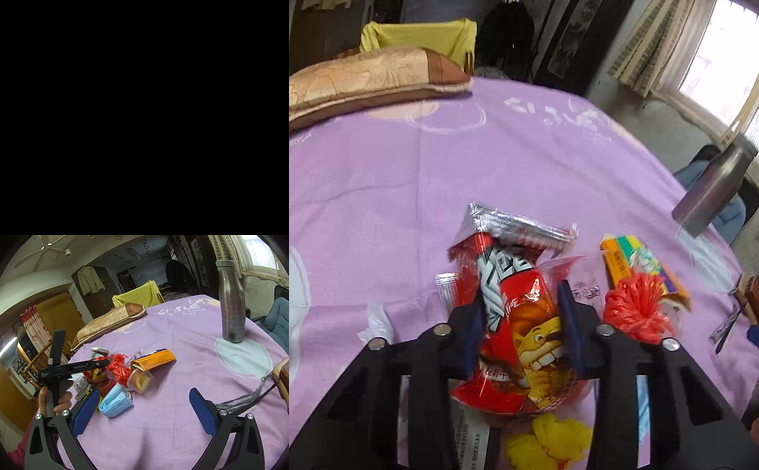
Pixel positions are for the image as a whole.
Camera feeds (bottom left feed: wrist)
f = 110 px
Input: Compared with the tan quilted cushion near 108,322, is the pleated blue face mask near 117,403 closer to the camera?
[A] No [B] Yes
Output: [B]
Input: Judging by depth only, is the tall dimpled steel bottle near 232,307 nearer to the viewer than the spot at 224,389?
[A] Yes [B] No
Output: [B]
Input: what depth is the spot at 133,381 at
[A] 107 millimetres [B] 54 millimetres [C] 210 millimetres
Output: [C]
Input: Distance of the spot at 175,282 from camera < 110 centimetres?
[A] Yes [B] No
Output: [B]
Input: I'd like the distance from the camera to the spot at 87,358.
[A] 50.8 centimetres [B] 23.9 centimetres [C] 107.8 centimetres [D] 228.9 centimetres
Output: [A]
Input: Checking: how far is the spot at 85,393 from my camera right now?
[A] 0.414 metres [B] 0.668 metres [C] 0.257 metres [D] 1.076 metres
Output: [C]
